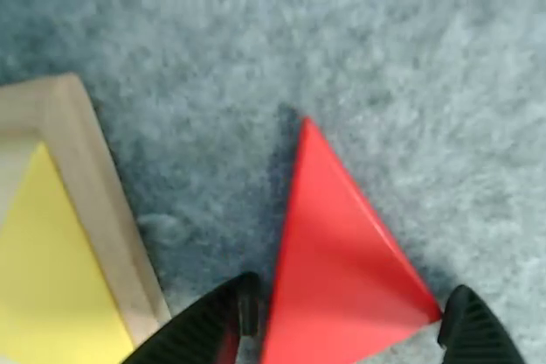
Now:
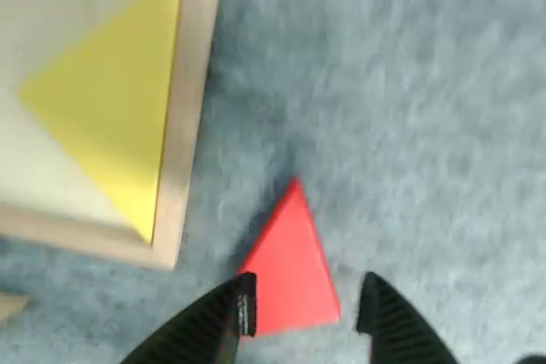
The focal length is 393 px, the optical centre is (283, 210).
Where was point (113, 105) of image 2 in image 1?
[54, 312]
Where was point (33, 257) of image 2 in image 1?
out of view
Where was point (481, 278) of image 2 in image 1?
out of view
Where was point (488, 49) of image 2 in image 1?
[463, 59]
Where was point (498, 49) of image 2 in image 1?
[477, 53]
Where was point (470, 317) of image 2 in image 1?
out of view
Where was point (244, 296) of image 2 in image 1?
on the gripper
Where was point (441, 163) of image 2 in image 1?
[468, 214]
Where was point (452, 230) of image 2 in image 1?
[522, 283]
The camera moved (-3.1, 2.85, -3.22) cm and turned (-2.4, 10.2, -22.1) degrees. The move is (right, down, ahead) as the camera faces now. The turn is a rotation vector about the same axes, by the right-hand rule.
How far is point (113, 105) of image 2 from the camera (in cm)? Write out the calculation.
Same point in image 1: (54, 312)
Lens distortion: small
Without the rotation = (54, 312) rotated by (2.4, -10.2, 22.1) degrees = (-71, 188)
Parallax in x = -71 - 113 = -184 px
Pixels from centre = -71 - 283 = -354 px
Depth = (focal length × move right - pixels from centre × move ahead) / parallax = (393 × (-3.1) - (-354) × (-3.22)) / (-184) = (-1218.3 - 1139.88) / (-184) = -2358.18 / (-184) = 12.8 cm
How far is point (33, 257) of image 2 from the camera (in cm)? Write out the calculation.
Same point in image 1: out of view, so can't triangulate
Depth by eye ≈ 16.8 cm
